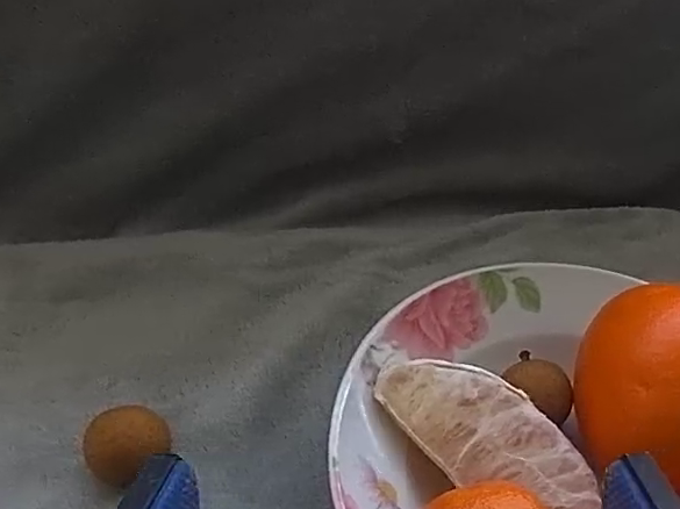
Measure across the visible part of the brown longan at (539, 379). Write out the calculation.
Physical size: about 2.4 cm
Edges: (517, 360), (571, 407)
Size in pixels = sqrt((571 - 517)^2 + (407 - 360)^2) = 72 px
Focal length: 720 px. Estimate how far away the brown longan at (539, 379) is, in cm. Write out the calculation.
Distance from the camera = focal length * physical size / size in pixels = 720 * 2.4 / 72 = 24.0 cm
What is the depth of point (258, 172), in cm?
32.4
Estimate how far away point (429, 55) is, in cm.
30.5
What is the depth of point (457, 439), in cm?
21.1
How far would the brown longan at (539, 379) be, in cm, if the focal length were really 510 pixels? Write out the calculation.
Distance from the camera = focal length * physical size / size in pixels = 510 * 2.4 / 72 = 17.0 cm
